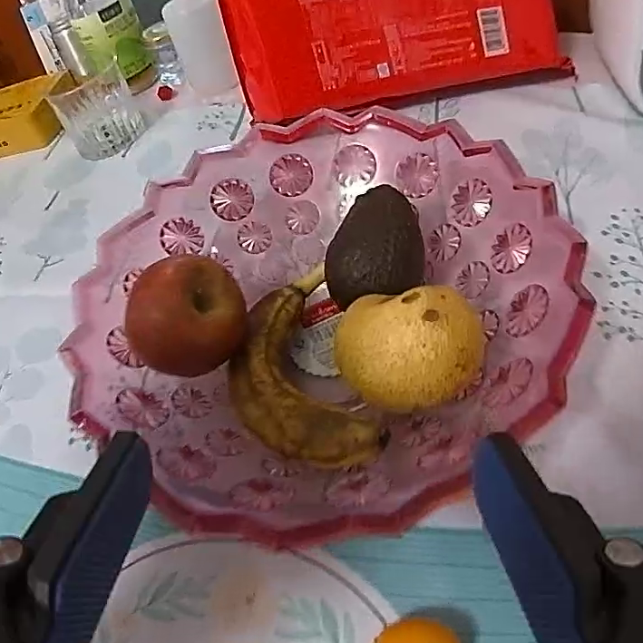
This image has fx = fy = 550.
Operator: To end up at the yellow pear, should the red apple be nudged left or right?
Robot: right
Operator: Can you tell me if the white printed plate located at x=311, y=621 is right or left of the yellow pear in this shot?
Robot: left
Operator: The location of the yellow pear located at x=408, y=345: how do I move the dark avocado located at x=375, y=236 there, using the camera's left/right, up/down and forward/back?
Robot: right 0 inches, then down 2 inches, then back 3 inches
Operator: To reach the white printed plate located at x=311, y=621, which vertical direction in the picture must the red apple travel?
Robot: down
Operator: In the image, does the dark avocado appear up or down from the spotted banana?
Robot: up
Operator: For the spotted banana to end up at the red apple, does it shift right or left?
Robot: left
